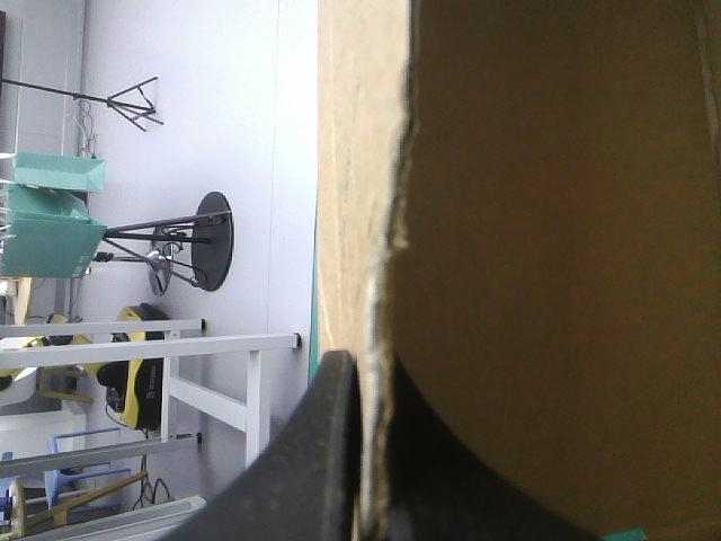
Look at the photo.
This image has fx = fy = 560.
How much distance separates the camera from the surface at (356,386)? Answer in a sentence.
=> The depth of the surface at (356,386) is 100mm.
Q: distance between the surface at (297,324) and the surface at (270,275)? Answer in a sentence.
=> Between the surface at (297,324) and the surface at (270,275), the distance is 234mm.
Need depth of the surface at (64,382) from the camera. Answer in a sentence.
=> Measured from the camera, the surface at (64,382) is 3513mm away.
